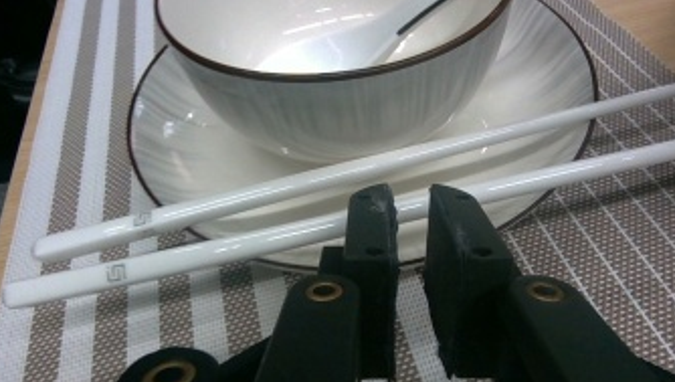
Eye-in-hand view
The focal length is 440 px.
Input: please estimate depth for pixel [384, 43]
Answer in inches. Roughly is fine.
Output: Approximately 6 in.
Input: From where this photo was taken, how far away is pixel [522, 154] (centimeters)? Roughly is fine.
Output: Around 16 cm.
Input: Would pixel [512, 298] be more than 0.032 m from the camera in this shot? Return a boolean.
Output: true
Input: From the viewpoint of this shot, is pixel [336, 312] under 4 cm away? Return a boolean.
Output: false
